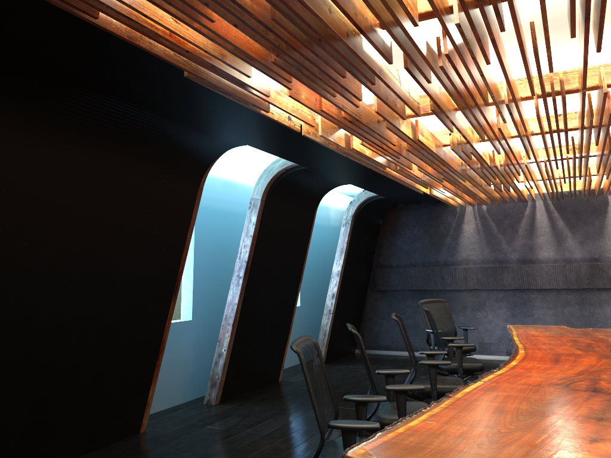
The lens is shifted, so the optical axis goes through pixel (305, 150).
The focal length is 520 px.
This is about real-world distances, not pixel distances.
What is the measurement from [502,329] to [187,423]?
647 centimetres

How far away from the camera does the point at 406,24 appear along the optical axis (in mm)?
2845

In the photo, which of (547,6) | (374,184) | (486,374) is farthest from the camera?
(374,184)

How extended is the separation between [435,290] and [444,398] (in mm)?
7502

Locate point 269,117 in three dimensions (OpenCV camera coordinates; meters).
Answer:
(-0.30, -0.27, 4.38)

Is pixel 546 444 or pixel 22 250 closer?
pixel 546 444

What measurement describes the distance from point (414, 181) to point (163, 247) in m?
3.69

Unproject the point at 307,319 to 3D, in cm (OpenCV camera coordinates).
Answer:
(4, 337, 1044)

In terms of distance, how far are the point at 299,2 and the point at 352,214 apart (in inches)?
307

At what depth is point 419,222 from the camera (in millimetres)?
11084

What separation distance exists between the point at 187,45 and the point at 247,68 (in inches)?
20.9

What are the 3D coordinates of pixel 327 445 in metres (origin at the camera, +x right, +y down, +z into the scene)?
(0.14, 1.86, 3.31)

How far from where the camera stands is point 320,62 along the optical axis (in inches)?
131

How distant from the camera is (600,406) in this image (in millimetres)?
3169

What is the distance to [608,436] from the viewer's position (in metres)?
2.60

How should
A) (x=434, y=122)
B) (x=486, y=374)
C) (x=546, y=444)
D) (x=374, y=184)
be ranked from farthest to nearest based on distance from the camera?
(x=374, y=184) → (x=434, y=122) → (x=486, y=374) → (x=546, y=444)

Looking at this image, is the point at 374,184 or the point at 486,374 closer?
the point at 486,374

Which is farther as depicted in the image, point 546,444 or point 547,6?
point 547,6

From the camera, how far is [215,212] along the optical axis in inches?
321

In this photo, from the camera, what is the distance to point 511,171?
690cm

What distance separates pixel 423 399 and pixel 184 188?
3.30 m

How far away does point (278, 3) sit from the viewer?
2570 millimetres

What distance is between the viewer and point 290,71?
3403 millimetres
